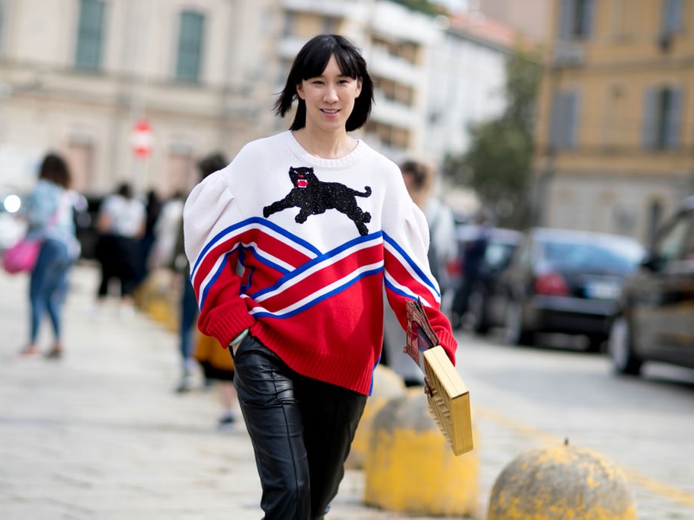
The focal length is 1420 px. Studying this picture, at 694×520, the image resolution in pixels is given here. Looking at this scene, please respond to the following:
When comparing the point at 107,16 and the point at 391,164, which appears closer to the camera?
the point at 391,164

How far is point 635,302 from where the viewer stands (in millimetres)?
14998

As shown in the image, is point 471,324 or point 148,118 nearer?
point 471,324

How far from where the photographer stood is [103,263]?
19.6 meters

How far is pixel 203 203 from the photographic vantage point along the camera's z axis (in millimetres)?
4368

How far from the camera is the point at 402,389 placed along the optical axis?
808 centimetres

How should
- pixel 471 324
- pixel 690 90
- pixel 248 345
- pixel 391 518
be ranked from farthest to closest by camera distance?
pixel 690 90 > pixel 471 324 > pixel 391 518 > pixel 248 345

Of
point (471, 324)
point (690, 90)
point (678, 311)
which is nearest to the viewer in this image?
point (678, 311)

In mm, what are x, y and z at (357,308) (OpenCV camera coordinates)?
(32, 147, 4273)

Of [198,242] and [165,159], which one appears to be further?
[165,159]

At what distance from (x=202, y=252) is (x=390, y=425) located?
2669 mm

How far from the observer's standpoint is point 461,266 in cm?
2282

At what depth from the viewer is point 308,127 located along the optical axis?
445cm

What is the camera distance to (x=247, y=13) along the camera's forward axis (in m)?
54.1

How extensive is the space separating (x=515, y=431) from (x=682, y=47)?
40637mm

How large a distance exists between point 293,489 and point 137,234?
16661 mm

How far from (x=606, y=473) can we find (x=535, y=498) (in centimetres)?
32

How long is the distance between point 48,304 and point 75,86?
39846mm

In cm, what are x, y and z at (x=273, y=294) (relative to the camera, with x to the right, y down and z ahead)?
(-22, 10, 424)

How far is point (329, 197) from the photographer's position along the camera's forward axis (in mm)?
4333

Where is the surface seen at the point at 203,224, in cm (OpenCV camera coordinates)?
(-44, -11, 435)

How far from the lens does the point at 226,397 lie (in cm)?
933

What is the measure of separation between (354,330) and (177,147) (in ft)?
163
